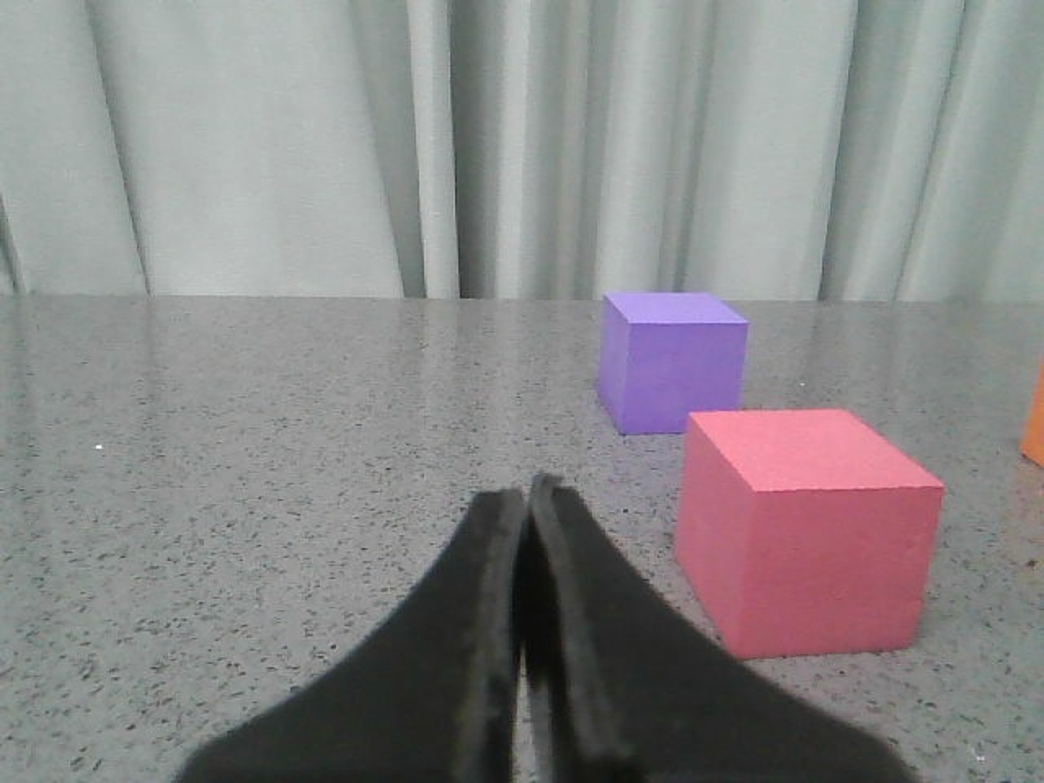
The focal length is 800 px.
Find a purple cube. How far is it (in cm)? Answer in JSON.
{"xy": [669, 361], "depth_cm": 39.6}
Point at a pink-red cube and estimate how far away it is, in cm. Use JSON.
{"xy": [808, 526], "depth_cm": 23.7}
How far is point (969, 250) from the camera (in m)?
0.697
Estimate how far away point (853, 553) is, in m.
0.242
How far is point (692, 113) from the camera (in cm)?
65.2
